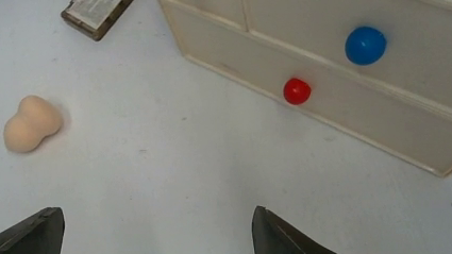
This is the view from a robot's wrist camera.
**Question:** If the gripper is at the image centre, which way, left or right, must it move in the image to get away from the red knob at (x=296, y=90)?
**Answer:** left

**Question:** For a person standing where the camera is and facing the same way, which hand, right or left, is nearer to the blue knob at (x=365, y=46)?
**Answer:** right

